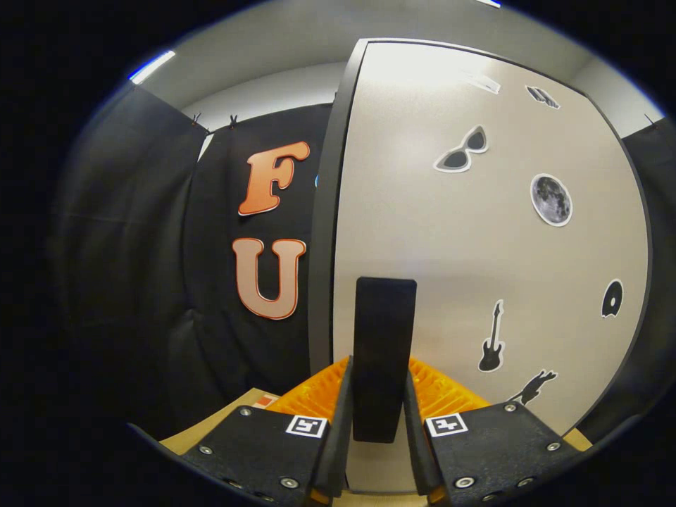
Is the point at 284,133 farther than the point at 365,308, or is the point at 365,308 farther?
the point at 284,133

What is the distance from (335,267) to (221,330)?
84.2 cm

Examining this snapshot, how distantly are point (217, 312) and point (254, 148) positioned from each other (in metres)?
0.757

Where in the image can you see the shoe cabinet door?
(486, 253)

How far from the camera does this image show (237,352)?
789 mm

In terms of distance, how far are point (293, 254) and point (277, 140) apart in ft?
1.789

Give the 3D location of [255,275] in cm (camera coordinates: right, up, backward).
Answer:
(-28.5, -8.3, -75.3)

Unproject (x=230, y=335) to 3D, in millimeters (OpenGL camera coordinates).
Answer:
(-440, -358, -793)

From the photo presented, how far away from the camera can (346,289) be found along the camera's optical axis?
0.551 feet

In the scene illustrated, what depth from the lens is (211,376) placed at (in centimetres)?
72.4

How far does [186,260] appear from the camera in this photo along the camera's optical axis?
0.785m

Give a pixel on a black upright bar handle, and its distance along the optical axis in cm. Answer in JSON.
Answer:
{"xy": [384, 317], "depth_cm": 11.8}

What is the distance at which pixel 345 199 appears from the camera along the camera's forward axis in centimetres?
17.6

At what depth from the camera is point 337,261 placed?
0.173 m

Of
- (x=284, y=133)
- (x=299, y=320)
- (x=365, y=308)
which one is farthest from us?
(x=284, y=133)

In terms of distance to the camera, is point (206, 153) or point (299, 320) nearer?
point (299, 320)

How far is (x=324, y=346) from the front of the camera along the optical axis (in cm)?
17.2

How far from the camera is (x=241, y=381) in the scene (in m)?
0.776

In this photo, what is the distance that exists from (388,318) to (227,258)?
0.809m
